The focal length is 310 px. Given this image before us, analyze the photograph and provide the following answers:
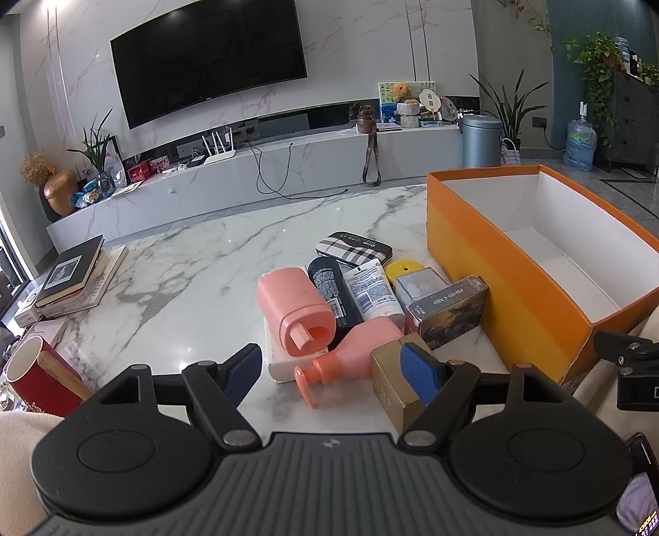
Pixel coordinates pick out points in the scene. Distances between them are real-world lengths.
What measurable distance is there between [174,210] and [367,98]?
1420 mm

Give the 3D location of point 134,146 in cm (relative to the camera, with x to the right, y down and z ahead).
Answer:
(-137.0, -90.7, 169.7)

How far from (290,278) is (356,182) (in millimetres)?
1623

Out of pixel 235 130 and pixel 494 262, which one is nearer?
pixel 494 262

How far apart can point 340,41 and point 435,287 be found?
6.092ft

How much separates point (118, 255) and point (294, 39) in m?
1.56

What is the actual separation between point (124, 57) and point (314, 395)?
86.83 inches

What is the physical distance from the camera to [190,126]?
1693mm

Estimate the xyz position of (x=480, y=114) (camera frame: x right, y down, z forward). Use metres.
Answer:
(1.044, -1.124, 1.741)

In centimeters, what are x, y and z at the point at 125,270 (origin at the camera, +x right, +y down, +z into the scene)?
(-42.0, -1.1, 53.1)

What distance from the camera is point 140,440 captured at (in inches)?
2.02

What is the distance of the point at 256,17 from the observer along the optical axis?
1.27 m

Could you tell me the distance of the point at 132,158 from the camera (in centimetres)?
174.8

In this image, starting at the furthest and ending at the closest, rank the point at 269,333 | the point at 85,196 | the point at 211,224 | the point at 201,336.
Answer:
the point at 85,196, the point at 211,224, the point at 201,336, the point at 269,333

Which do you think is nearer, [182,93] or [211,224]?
[211,224]

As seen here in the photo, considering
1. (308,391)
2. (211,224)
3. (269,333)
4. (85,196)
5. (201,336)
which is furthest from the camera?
(85,196)

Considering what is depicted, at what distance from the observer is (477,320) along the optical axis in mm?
299

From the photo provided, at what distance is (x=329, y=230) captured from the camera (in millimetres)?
524

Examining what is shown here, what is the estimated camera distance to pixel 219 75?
57.36 inches

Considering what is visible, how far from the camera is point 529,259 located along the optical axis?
0.662 ft

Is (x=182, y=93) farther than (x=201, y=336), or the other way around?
(x=182, y=93)

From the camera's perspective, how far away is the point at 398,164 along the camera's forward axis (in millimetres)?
1749

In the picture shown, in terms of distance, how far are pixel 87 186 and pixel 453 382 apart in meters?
2.47
